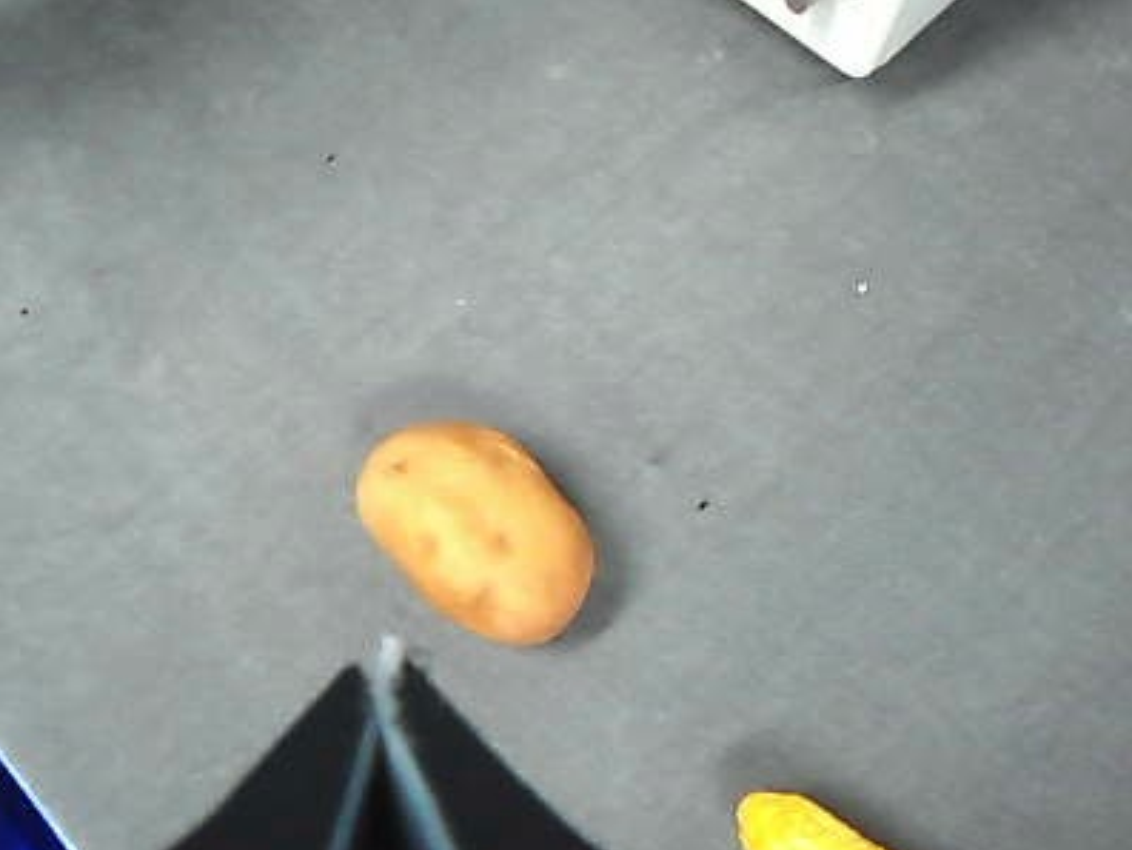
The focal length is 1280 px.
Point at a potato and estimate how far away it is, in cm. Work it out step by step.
Location: (460, 506)
Edges: (397, 432), (565, 626)
Apparent span = sqrt((565 - 397)^2 + (626 - 432)^2) = 257 px
Physical span: about 8.9 cm
Depth = focal length * physical span / apparent span = 1280 * 8.9 / 257 = 44.3 cm
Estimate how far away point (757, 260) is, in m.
0.524
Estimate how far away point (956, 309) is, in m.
0.513
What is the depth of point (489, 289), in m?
0.525
